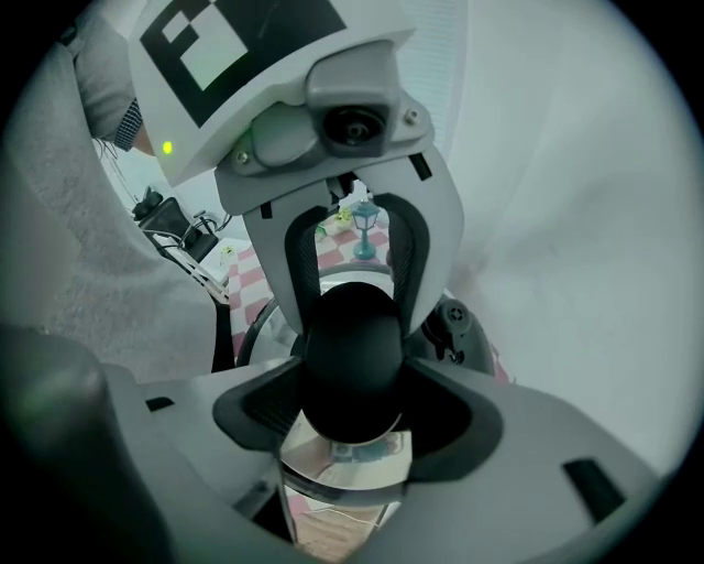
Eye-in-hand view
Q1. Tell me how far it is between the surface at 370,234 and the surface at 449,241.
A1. About 49.0 centimetres.

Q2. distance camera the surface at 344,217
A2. It's roughly 51.7 centimetres from the lens.

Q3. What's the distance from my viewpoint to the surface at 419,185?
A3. The camera is 7.6 centimetres from the surface at 419,185.

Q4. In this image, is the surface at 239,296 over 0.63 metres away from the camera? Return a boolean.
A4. false

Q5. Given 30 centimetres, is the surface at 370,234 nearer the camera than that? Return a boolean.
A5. false

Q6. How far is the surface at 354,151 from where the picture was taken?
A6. Maybe 6.4 centimetres.

